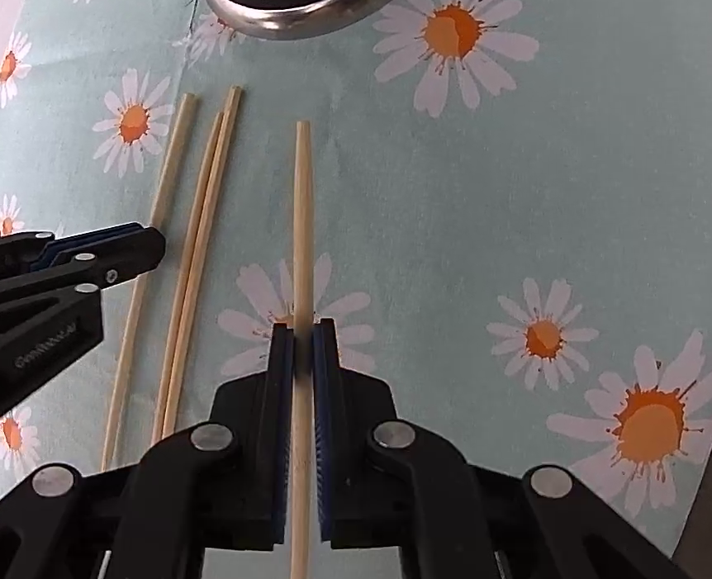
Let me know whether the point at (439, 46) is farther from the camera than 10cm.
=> Yes.
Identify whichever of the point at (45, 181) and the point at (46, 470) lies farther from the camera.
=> point at (45, 181)
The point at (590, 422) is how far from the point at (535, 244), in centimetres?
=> 6.5
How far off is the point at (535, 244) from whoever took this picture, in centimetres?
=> 16.5
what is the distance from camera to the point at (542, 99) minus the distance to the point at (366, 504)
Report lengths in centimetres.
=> 8.6
